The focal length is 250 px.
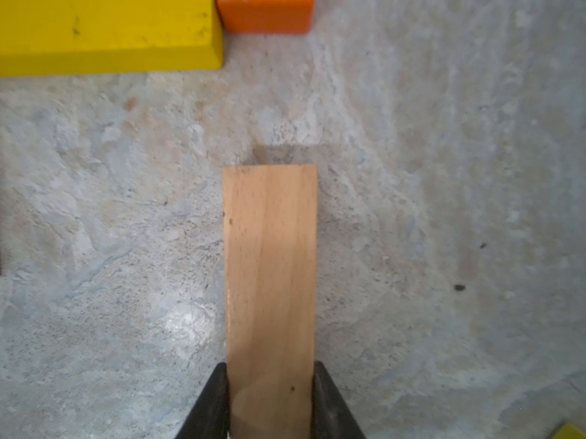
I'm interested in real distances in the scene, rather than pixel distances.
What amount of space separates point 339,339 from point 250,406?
4.0 cm

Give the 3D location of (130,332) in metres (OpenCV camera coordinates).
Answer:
(-0.069, 0.045, 0.096)

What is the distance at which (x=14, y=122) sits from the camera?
0.290 feet

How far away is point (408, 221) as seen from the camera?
0.097 metres

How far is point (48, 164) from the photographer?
9.0cm

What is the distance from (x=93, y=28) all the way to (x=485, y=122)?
0.133 meters

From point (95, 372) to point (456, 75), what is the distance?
0.181 meters

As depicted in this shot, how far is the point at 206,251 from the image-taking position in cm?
9.5

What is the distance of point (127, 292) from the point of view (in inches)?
3.72

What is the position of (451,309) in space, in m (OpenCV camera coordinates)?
(0.060, 0.032, 0.100)

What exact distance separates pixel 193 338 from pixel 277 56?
0.108 metres

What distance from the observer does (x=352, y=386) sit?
100mm

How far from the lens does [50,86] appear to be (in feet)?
0.287

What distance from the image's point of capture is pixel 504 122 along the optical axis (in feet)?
0.318

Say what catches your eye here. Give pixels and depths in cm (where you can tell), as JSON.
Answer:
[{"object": "orange bar", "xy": [266, 15], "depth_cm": 8.2}, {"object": "tan block", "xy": [270, 266]}]
